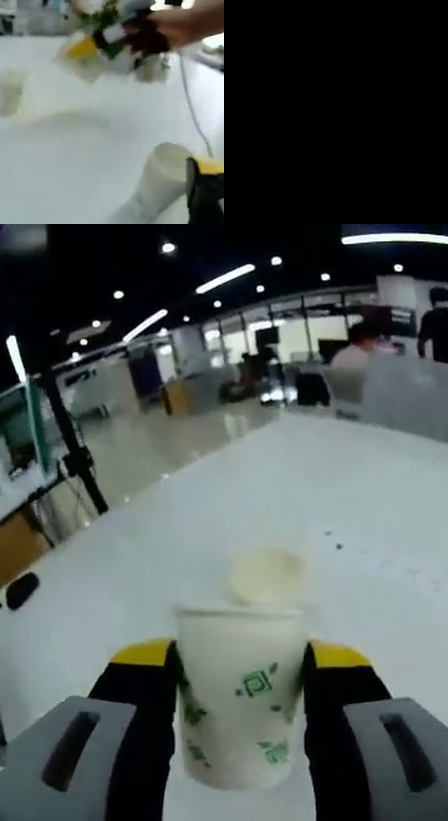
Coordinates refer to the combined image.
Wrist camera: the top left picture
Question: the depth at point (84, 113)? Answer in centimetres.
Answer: Approx. 47.8 centimeters

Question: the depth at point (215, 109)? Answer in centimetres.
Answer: Approx. 75.0 centimeters

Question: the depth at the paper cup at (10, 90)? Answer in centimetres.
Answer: Approx. 34.9 centimeters

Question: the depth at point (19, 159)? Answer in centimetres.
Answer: Approx. 28.9 centimeters

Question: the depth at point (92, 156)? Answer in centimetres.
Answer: Approx. 35.3 centimeters

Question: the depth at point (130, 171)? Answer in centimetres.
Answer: Approx. 34.3 centimeters

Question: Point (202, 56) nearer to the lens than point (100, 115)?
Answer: No

